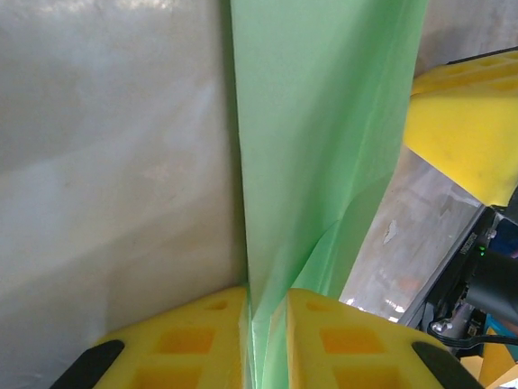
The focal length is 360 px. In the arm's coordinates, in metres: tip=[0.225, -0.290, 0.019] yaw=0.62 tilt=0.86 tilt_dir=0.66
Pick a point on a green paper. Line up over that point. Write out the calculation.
Green paper: pixel (327, 27)
Where the gripper would land: (258, 299)
Error right in the image ≈ 0.027 m
Error up in the image ≈ 0.067 m
Image right, in the arm's axes = (cos(yaw), sin(yaw)) = (cos(0.62), sin(0.62)) = (0.814, 0.581)
Image up, in the arm's axes = (-sin(yaw), cos(yaw)) = (-0.581, 0.814)
Move = error right × image right + error up × image up = 0.027 × (0.814, 0.581) + 0.067 × (-0.581, 0.814) = (-0.017, 0.070) m
Target = tip + move = (0.225, -0.290) + (-0.017, 0.070) = (0.208, -0.220) m
Distance to move = √((-0.017)² + 0.070²) = 0.072 m
Lined up before moving (within 0.02 m)? 0.072 ≥ 0.02, so no
